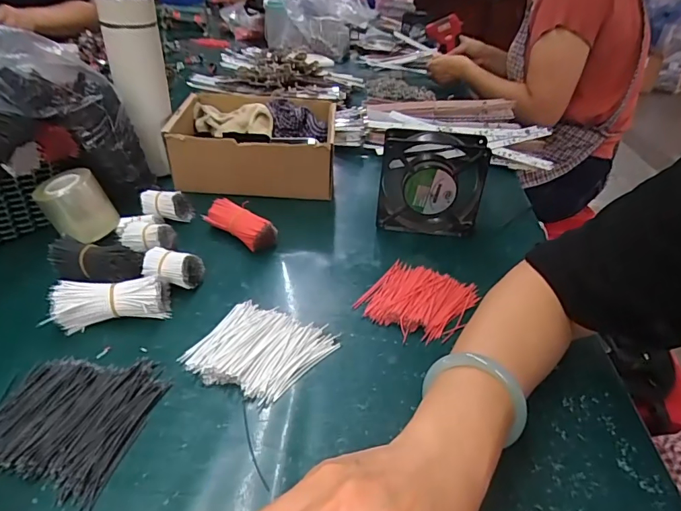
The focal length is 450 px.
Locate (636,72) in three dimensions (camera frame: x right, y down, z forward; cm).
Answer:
(64.4, -39.8, 97.9)

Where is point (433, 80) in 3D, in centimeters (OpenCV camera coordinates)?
(22.9, -43.1, 110.7)

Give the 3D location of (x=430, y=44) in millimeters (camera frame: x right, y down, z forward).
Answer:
(255, -601, 1280)

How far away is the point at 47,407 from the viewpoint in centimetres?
32.4

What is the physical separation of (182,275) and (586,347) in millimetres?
376

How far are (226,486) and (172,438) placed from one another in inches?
2.26

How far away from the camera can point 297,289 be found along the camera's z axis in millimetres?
455

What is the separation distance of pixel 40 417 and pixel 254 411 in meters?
0.148

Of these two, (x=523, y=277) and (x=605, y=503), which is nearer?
(x=605, y=503)

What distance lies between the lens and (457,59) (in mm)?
1070

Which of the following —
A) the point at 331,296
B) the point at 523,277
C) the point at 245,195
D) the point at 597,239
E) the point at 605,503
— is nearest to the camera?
the point at 605,503

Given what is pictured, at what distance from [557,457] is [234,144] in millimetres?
461

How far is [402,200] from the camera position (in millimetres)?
545

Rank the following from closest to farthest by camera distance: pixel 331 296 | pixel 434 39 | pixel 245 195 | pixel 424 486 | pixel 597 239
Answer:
pixel 424 486, pixel 597 239, pixel 331 296, pixel 245 195, pixel 434 39

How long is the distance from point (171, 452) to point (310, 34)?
1.353 m

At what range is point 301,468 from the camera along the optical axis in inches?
12.12

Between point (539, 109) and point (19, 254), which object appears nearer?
point (19, 254)

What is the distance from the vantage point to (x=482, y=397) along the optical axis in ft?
0.899

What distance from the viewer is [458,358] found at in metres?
0.308

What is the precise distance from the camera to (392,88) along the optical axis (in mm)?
1113

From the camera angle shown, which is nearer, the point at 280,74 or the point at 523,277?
the point at 523,277

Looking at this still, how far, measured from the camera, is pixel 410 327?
420mm

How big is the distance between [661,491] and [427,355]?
0.183m
